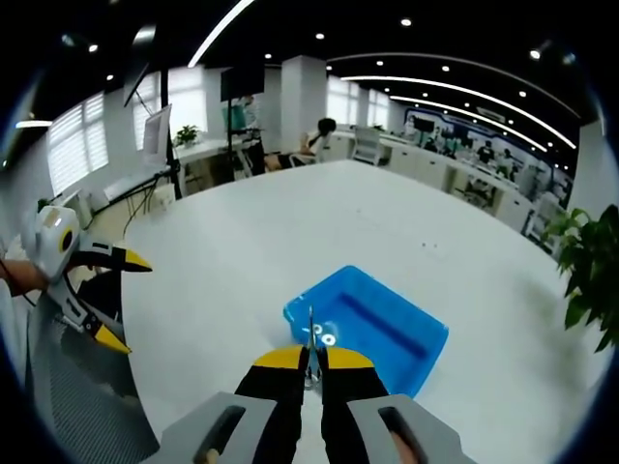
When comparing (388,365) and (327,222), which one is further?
(327,222)

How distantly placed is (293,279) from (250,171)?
224.2 centimetres

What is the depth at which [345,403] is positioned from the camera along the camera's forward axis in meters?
0.053

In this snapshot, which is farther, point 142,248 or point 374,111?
point 374,111

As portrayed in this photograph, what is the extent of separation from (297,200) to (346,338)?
0.438 m

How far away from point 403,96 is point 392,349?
7013 millimetres

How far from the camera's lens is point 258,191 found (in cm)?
64.3

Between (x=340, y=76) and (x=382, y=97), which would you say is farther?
(x=382, y=97)

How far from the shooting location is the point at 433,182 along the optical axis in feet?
6.946

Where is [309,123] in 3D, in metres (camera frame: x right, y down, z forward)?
(-0.046, -2.640, 3.818)

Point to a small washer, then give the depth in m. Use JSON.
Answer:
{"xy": [328, 338], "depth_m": 0.242}

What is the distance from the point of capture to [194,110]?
298.5 centimetres

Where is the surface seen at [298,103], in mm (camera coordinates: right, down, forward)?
(-274, -2843, 3358)

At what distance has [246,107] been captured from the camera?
4.770 feet

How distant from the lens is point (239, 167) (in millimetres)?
2147

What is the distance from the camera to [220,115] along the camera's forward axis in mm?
3421

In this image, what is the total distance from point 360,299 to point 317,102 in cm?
461.7

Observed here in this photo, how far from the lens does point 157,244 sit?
15.38 inches
